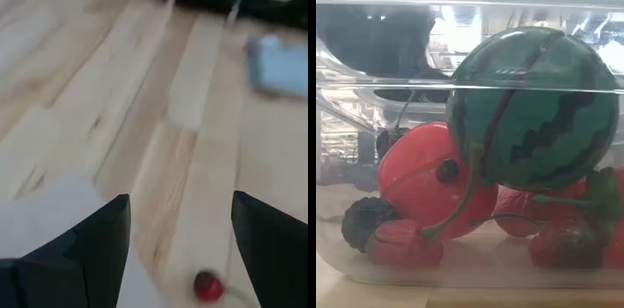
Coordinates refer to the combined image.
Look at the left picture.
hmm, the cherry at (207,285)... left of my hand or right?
Right
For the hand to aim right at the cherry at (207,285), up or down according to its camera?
Down
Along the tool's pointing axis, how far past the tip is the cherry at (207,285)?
47 mm
